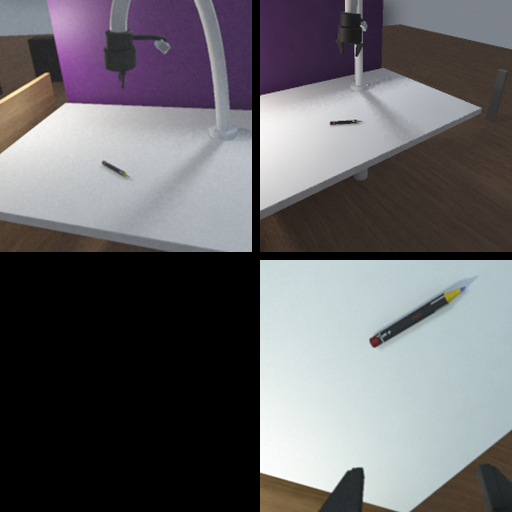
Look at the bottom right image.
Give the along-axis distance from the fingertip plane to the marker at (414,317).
approximately 25.1 cm
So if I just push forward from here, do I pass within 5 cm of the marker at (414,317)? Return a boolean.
true
